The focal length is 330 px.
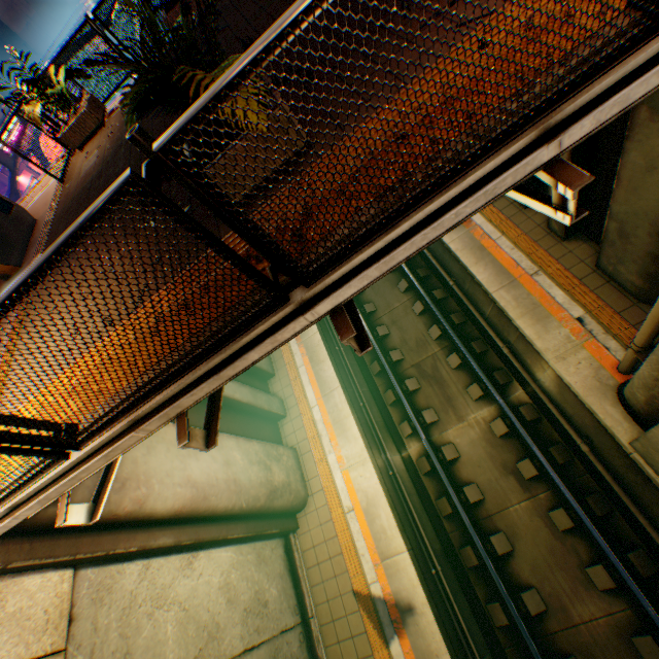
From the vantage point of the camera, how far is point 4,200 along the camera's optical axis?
7008 mm

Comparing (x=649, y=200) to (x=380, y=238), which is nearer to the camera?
(x=380, y=238)

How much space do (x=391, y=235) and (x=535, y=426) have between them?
24.3 feet

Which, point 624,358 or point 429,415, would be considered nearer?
point 624,358

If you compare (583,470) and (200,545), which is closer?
(200,545)

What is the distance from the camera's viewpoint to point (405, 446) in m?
8.96

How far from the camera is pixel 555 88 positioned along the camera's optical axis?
179 cm

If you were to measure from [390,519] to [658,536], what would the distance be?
467cm

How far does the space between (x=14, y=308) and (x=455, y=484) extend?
859 cm

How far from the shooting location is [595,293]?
688 centimetres

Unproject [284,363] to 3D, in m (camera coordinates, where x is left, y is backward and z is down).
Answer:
(1.41, -10.39, 1.09)

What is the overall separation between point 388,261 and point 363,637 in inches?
309

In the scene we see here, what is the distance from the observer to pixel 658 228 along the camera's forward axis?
4930mm

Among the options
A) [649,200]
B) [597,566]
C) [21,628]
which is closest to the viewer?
[21,628]

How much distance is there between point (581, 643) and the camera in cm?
592

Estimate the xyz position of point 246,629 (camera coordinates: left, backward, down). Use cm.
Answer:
(147, -584, 532)

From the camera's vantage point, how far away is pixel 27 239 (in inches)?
271

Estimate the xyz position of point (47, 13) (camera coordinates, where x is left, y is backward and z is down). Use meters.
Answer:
(29.11, -34.06, -32.63)

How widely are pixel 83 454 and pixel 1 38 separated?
7605 centimetres

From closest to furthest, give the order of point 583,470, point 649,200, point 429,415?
point 649,200, point 583,470, point 429,415

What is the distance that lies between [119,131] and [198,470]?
278 inches

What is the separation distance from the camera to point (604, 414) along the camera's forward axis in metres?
6.05

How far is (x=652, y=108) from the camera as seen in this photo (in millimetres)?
3953
